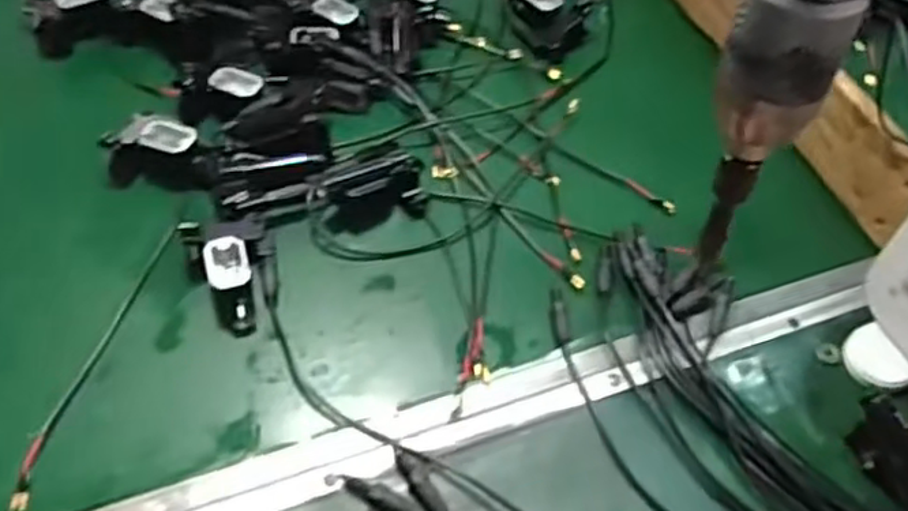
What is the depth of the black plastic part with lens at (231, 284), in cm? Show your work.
Edge pixels: (238, 220), (237, 336)
Real size ≈ 8.3 cm
Size in pixels = √((238 - 237)² + (336 - 220)²) = 116 px
Focal length ≈ 800 px
Distance from the camera = focal length × real size / size in pixels = 800 × 8.3 / 116 = 57.2 cm
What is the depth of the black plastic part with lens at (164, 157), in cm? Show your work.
Edge pixels: (98, 144), (212, 149)
Real size ≈ 8.9 cm
Size in pixels = √((212 - 98)² + (149 - 144)²) = 114 px
Distance from the camera = focal length × real size / size in pixels = 800 × 8.9 / 114 = 62.5 cm
